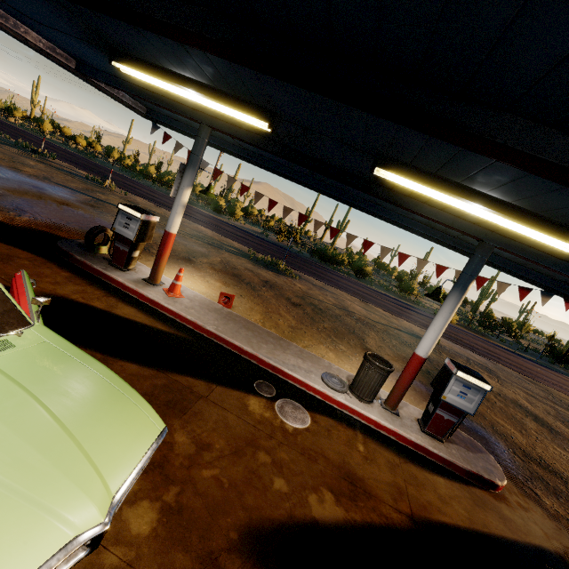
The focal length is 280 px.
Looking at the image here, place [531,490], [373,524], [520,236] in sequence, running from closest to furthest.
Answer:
[373,524]
[520,236]
[531,490]

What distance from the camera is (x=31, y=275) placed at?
18.2ft

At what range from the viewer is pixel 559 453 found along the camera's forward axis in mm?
8023

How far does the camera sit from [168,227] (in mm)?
6727

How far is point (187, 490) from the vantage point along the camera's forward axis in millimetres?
3033

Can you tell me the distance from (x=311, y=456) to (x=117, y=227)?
6.40 m

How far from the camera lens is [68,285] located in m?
5.77

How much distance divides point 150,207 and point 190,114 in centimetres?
1254

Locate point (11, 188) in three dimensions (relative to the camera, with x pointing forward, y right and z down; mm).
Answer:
(10086, -9692, -3420)

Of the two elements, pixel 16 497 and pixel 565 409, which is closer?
pixel 16 497

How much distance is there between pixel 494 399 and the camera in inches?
388

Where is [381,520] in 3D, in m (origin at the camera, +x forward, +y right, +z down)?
(3.70, 1.27, 3.07)

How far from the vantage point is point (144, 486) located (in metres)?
2.89

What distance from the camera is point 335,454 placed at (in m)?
4.47

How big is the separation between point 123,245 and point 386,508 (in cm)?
728

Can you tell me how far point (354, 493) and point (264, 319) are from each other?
5.08 meters

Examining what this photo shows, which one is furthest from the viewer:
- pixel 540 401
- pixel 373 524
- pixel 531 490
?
pixel 540 401

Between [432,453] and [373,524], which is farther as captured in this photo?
[432,453]

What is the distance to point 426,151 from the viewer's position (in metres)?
3.20

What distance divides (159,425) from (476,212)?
450cm

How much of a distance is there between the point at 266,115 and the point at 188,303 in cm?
449

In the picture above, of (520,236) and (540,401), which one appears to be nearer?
(520,236)

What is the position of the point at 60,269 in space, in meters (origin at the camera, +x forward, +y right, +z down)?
(6.21, -4.90, -0.32)
